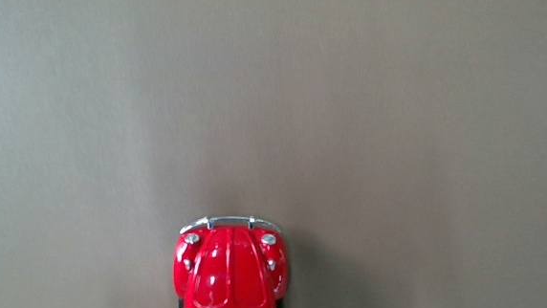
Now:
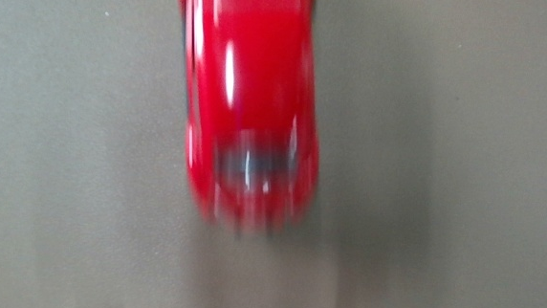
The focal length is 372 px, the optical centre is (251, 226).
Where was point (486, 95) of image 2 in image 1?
out of view
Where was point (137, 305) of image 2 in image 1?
out of view
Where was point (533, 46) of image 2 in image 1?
out of view
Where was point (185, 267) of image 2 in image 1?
out of view
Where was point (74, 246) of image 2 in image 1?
out of view
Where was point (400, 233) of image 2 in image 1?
out of view
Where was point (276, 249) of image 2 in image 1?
out of view
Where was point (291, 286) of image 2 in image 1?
out of view
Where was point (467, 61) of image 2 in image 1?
out of view
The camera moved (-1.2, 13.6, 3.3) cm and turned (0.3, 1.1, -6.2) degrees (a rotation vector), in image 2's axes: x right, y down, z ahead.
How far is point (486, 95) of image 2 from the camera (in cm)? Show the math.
Match in image 1: out of view, so can't triangulate
Estimated depth: about 14.2 cm
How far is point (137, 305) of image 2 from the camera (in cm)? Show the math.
Match in image 1: out of view, so can't triangulate
Estimated depth: about 14.3 cm
